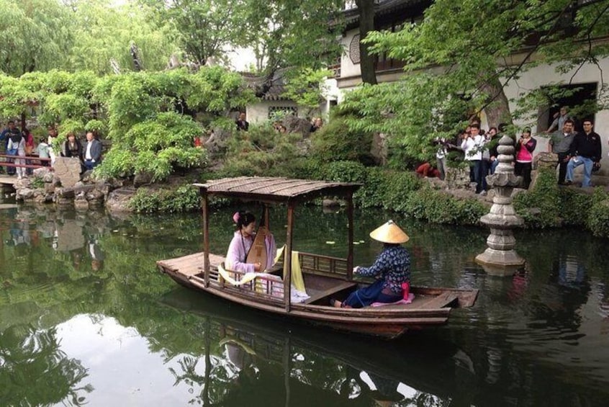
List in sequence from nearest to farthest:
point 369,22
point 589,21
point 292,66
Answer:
point 589,21, point 369,22, point 292,66

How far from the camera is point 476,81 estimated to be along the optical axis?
22.4ft

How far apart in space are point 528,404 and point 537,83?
12768 mm

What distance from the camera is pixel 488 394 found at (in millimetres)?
5273

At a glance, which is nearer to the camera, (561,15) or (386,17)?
(561,15)

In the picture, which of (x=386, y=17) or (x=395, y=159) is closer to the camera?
(x=395, y=159)

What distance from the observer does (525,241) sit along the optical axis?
11281 millimetres

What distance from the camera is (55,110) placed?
16.4m

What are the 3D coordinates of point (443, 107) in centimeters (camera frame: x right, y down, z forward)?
(191, -131, 719)

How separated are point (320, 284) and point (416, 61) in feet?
14.2

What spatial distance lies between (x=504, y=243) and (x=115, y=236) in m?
8.51

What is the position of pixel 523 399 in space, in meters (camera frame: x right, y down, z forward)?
(2.15, 1.92, 5.14)

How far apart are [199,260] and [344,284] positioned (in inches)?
105

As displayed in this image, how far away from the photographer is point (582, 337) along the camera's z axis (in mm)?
6453

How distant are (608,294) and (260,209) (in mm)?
9687

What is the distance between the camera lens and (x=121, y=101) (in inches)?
581

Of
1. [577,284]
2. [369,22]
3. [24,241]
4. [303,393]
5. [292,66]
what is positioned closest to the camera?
[303,393]

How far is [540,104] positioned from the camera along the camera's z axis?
725 cm

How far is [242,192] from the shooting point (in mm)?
6730

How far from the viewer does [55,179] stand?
1661 centimetres

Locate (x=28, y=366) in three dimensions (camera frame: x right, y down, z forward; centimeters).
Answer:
(-320, 188, 607)

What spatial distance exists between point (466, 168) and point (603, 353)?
27.4ft

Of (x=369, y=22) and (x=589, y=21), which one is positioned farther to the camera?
(x=369, y=22)
